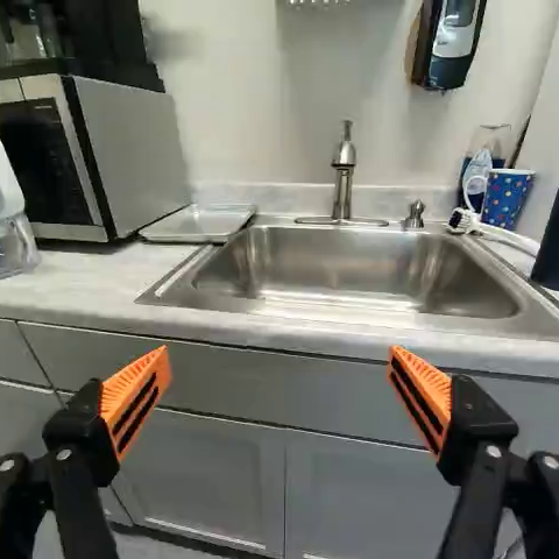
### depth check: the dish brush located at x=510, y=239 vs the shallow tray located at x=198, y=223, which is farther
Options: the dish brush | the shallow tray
the shallow tray

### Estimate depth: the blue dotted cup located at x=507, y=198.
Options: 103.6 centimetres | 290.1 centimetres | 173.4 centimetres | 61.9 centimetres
61.9 centimetres

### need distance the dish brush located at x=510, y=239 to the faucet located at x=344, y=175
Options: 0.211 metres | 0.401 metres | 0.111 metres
0.401 metres

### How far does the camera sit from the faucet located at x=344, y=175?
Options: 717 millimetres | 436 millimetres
717 millimetres

